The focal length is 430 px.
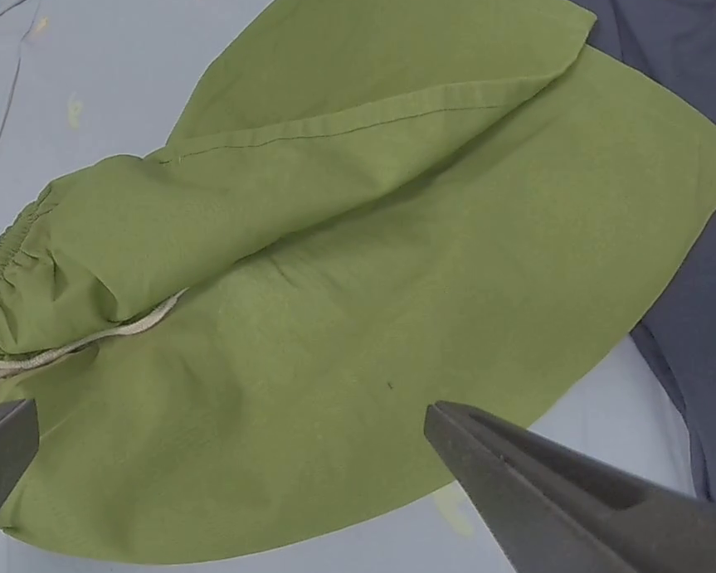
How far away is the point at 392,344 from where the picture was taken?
0.22m

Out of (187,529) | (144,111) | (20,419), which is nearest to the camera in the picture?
(20,419)

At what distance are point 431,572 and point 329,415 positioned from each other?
103mm

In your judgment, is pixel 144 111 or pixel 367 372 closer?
pixel 367 372

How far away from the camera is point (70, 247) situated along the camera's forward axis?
0.804 ft

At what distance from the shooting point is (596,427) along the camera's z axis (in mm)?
217

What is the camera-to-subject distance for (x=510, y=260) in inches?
8.58

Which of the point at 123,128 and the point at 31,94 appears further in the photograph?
the point at 31,94

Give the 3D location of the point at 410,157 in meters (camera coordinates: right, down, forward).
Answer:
(0.031, -0.069, 0.235)

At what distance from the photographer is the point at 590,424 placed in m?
0.22

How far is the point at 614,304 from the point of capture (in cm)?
20.5

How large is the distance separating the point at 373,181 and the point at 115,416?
7.99 inches

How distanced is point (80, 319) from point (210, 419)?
0.361ft

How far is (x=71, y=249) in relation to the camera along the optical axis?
24.4cm

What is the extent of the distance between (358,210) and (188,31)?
0.857 feet

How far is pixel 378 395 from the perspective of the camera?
0.698ft

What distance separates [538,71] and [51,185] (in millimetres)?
378

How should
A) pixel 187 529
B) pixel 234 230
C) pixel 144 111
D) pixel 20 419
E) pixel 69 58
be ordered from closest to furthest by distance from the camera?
pixel 20 419
pixel 187 529
pixel 234 230
pixel 144 111
pixel 69 58

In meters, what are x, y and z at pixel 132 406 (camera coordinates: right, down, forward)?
(-0.129, 0.077, 0.234)

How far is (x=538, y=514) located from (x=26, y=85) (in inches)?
23.60

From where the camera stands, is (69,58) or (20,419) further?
(69,58)

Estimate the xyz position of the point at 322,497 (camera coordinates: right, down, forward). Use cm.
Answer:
(-1.3, 10.1, 20.3)

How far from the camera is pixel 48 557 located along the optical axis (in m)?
0.25
